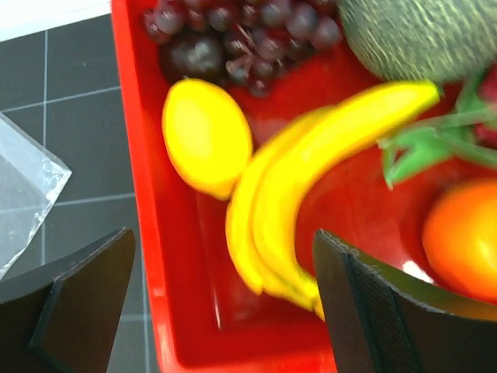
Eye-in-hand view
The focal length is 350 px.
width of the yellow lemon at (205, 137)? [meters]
Roughly 0.070 m.

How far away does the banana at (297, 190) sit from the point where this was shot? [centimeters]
Roughly 21.5 cm.

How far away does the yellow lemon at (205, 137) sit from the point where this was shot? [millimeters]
It's roughly 241 mm from the lens.

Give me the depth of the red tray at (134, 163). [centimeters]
About 23.2 cm from the camera.

